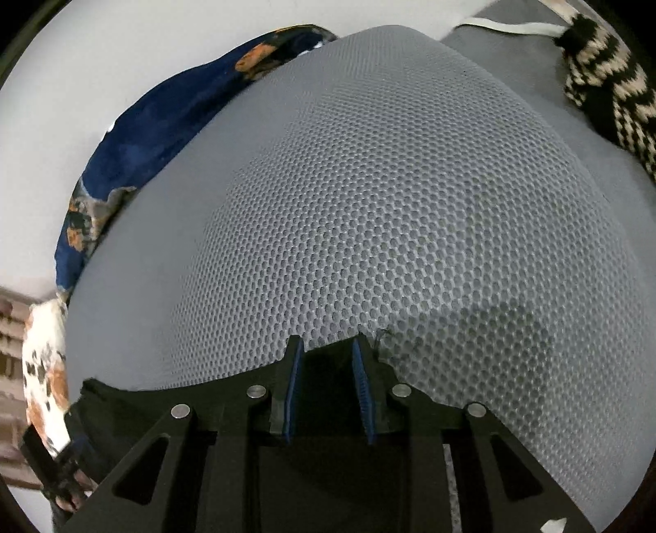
> Is a mattress visible? Yes or no?
Yes
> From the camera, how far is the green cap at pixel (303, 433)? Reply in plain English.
This image doesn't seem to have a green cap in it.
> is the spot at (478, 379) further away than 0.27 meters from cam
Yes or no?
No
> From where the camera sits, does the spot at (408, 81) lie nearer than the spot at (162, 224)? Yes or no?
Yes
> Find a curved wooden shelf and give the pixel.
I don't see any curved wooden shelf in this image.
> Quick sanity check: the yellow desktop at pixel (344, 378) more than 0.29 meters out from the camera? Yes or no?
No yellow desktop in view, so I can't say.
